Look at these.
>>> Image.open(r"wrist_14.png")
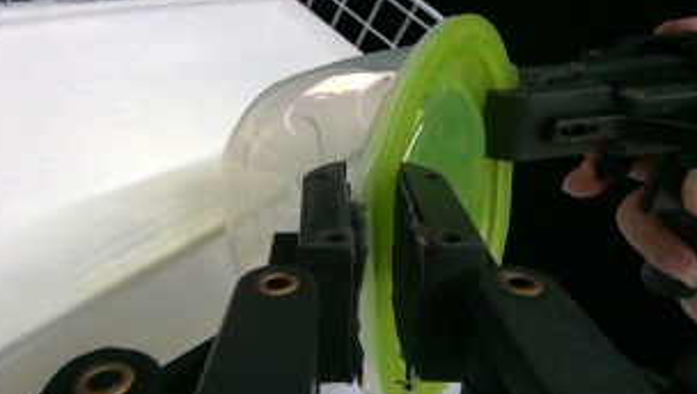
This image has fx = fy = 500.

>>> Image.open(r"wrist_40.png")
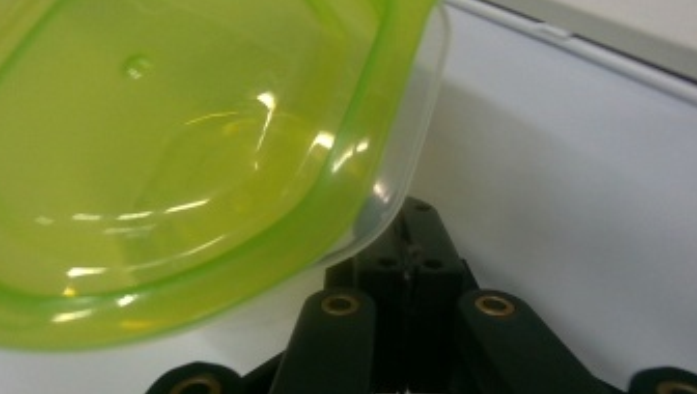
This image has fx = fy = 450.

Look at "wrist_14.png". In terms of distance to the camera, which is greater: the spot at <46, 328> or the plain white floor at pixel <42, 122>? plain white floor at pixel <42, 122>
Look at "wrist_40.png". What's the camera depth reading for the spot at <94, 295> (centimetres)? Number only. 11.1
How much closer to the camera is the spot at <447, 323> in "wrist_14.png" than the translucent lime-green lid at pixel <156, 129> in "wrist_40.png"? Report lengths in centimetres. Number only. 7.3
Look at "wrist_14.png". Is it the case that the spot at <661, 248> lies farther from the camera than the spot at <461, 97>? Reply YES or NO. YES
